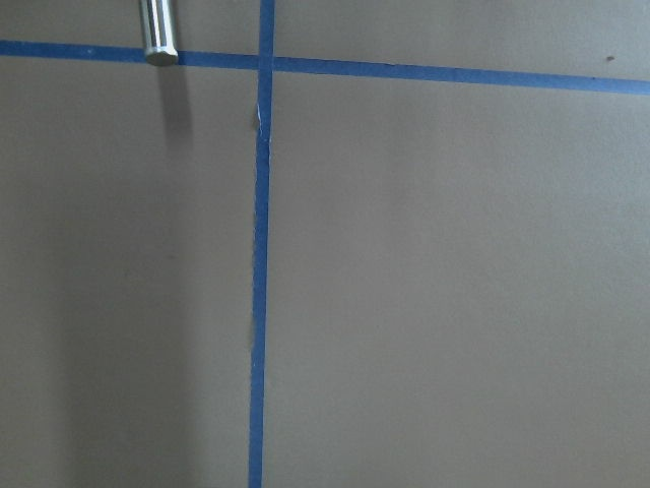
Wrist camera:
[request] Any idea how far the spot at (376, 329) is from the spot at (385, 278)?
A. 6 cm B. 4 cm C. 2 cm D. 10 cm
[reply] B. 4 cm
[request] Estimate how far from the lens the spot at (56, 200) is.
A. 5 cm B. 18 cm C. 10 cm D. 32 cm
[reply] D. 32 cm
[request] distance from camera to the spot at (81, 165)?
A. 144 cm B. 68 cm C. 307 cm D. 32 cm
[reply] D. 32 cm
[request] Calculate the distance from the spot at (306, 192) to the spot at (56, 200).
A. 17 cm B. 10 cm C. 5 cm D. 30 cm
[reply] A. 17 cm
